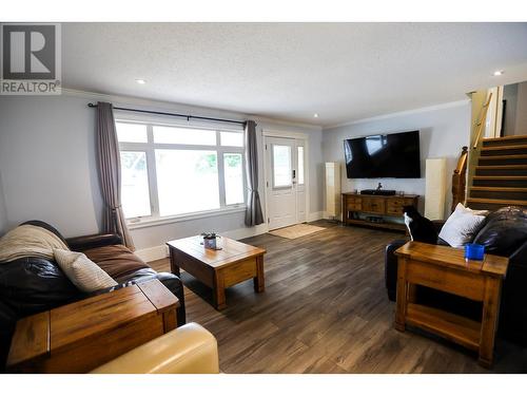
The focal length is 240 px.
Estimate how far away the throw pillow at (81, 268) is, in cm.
144.4
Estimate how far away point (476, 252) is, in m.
1.494
